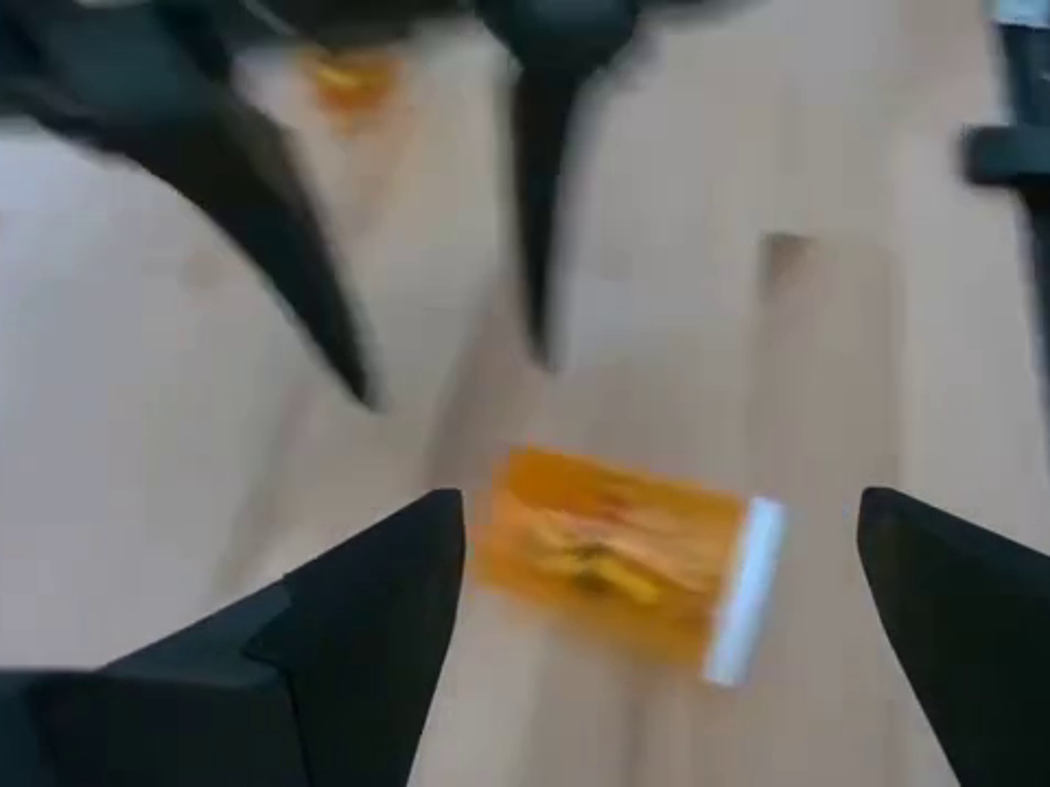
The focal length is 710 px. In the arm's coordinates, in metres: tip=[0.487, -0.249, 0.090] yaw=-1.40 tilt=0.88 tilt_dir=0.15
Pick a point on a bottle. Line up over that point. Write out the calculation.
Bottle: pixel (609, 545)
Going straight down, the gripper lands at: (637, 641)
Error right in the image ≈ -0.007 m
Error up in the image ≈ 0.025 m
Image right, in the arm's axes = (cos(yaw), sin(yaw)) = (cos(-1.40), sin(-1.40)) = (0.170, -0.985)
Image up, in the arm's axes = (-sin(yaw), cos(yaw)) = (0.985, 0.170)
Move = error right · image right + error up · image up = -0.007 · (0.170, -0.985) + 0.025 · (0.985, 0.170) = (0.023, 0.011) m
New position = tip + move = (0.487, -0.249) + (0.023, 0.011) = (0.510, -0.238) m
Length of the move = √(0.023² + 0.011²) = 0.025 m
Lined up already (within 0.02 m)? 0.025 ≥ 0.02, so no
